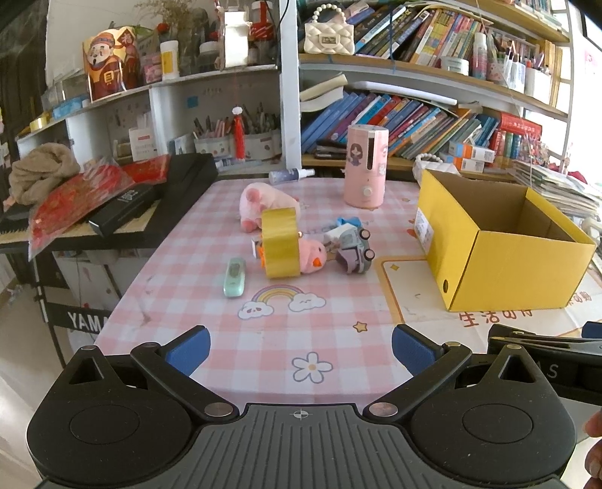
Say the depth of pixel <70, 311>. around 31.3 inches
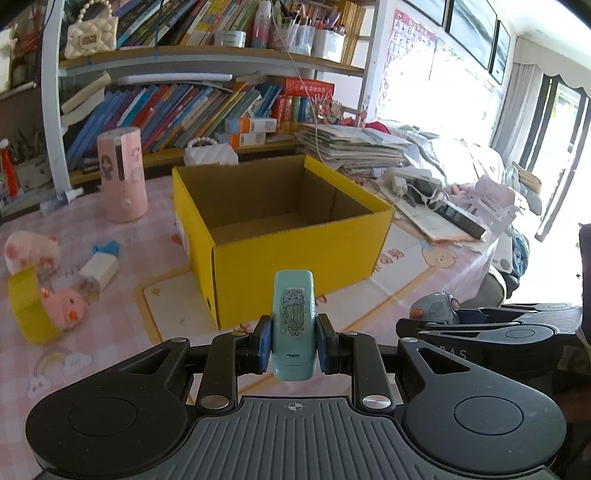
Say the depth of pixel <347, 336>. around 3.9 inches
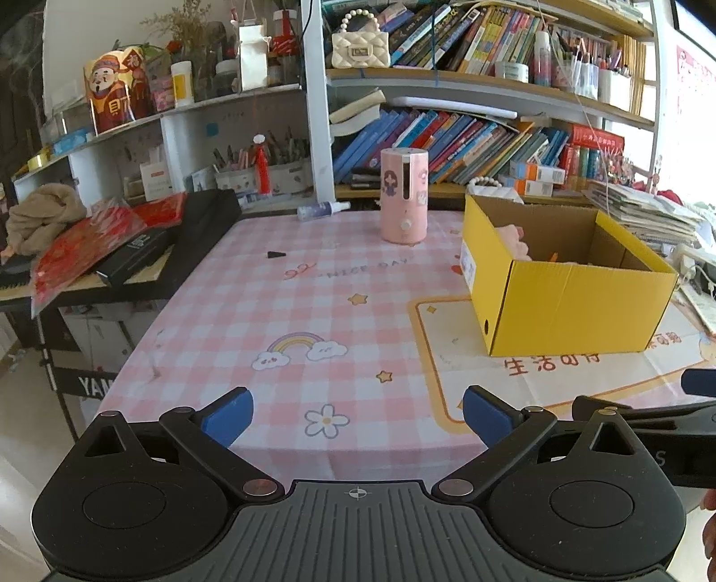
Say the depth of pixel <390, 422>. around 11.0 inches
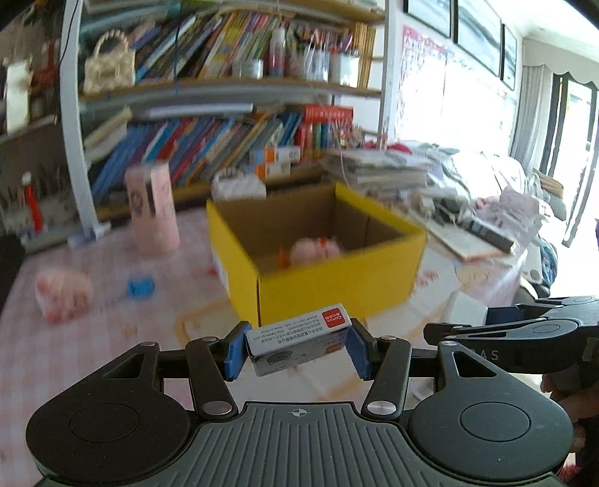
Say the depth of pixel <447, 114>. around 59.2 inches
